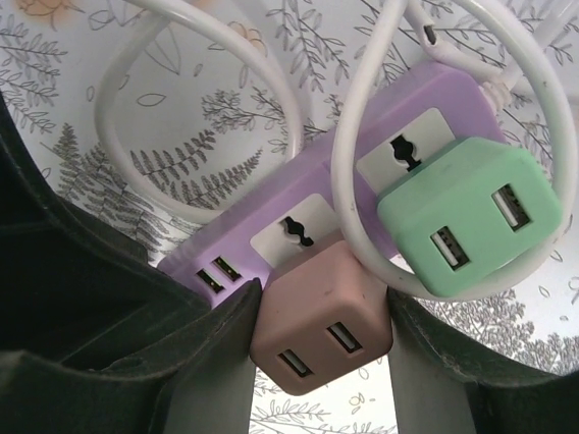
> width of the teal plug at [479, 204], in centimetres? Format: JSON
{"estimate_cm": 4.0}
> Give the depth of the purple power strip relative to the camera. Give it in centimetres. Format: JSON
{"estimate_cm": 12.2}
